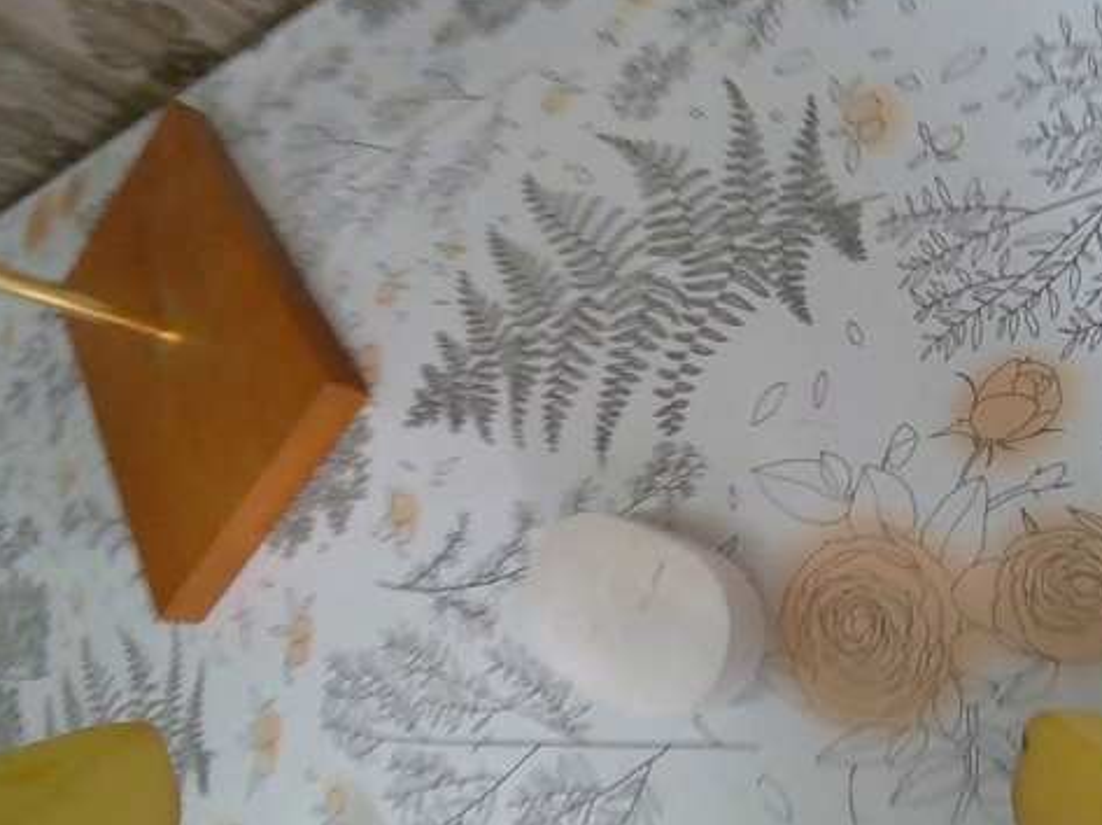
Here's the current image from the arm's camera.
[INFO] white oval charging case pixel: (648, 607)
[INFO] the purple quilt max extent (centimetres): Not found
